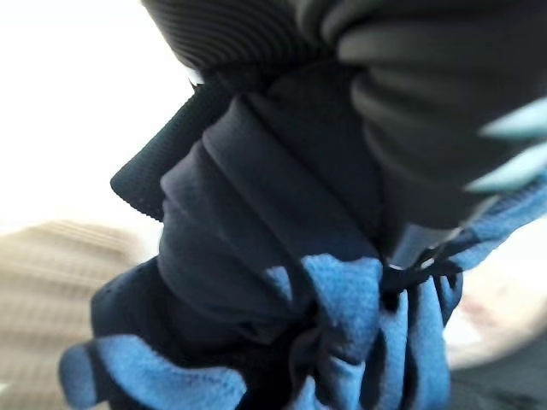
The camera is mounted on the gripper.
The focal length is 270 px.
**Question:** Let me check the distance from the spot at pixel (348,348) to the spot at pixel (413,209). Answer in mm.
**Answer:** approximately 43 mm

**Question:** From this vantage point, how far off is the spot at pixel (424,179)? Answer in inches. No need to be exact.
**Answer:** approximately 3 in

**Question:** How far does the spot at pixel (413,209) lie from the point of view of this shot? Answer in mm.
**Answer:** approximately 78 mm

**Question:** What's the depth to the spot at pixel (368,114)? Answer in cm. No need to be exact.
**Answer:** approximately 7 cm

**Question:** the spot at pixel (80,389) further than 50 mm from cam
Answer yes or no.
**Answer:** yes

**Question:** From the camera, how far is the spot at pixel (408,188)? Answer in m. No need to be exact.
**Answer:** approximately 0.08 m

